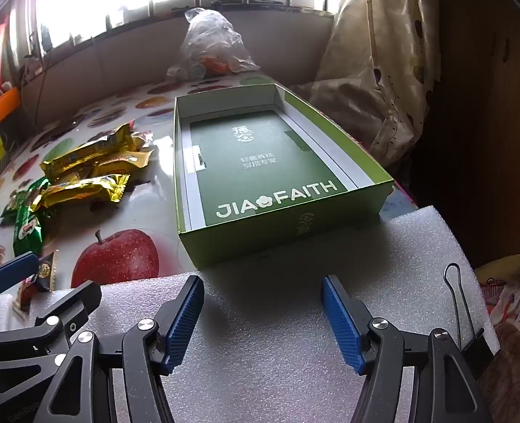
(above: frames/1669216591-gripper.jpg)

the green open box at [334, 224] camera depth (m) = 0.150
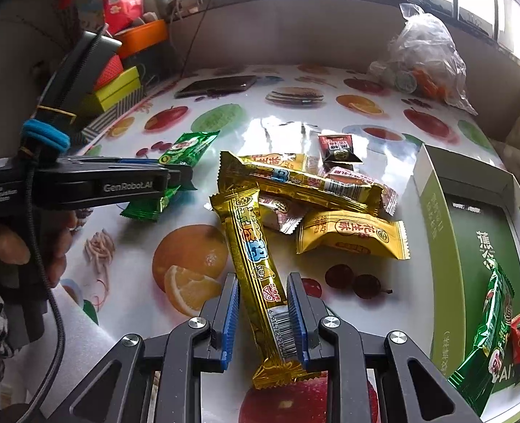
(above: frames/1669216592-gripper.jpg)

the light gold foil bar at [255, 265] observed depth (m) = 0.119
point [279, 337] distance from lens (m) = 0.097
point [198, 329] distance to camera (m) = 0.072
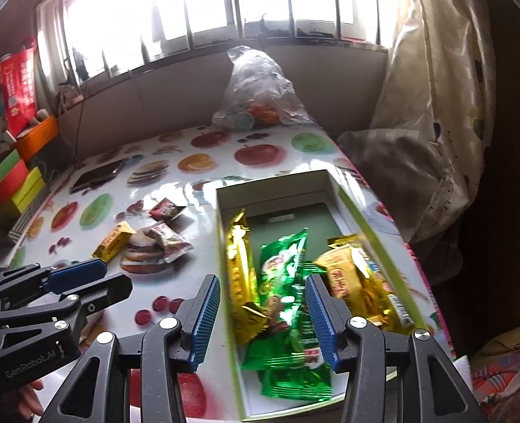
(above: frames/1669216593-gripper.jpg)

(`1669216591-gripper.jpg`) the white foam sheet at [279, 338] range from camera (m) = 0.104
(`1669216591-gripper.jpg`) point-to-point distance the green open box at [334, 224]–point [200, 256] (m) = 0.092
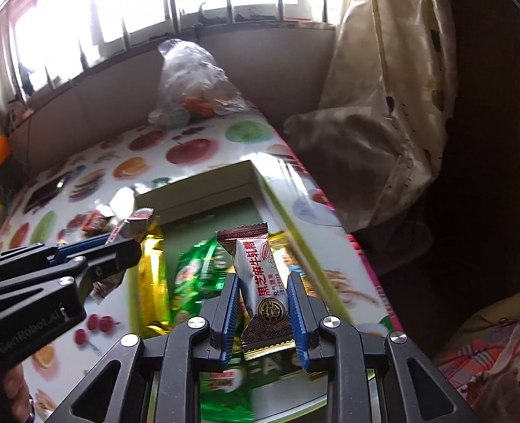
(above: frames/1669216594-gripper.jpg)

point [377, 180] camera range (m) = 0.471
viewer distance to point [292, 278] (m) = 0.110
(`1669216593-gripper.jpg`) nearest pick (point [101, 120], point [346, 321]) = point [346, 321]
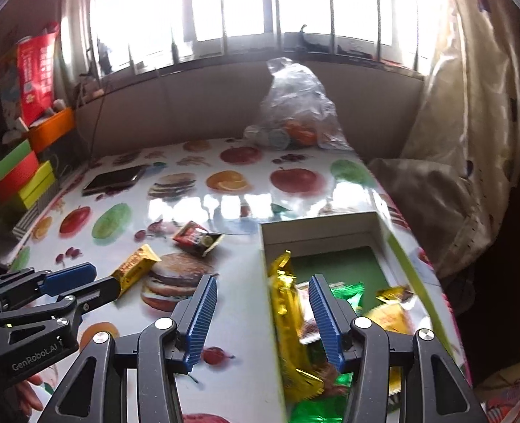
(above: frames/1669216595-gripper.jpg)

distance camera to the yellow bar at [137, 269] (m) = 0.226
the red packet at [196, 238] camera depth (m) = 0.262
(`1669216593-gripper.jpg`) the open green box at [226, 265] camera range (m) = 0.197
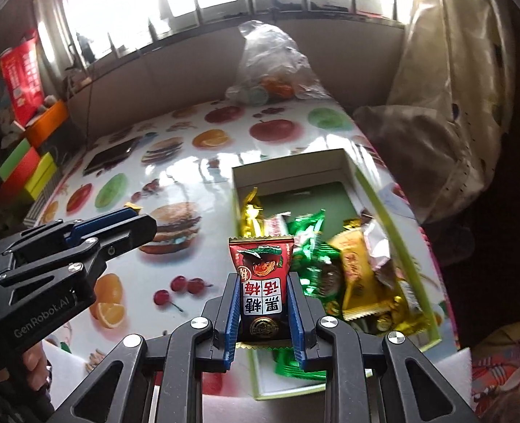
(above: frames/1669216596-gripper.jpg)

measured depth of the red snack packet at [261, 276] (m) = 0.114
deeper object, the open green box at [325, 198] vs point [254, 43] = point [254, 43]
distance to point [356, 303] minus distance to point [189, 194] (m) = -0.155
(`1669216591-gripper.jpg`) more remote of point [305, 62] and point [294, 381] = point [305, 62]
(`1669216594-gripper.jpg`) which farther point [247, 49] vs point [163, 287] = point [247, 49]
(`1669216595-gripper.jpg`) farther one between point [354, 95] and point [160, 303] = point [354, 95]
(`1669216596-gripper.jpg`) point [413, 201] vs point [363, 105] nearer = point [413, 201]
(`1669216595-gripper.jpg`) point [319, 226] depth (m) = 0.250
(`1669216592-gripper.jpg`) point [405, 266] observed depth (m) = 0.133
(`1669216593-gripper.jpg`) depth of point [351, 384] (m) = 0.047
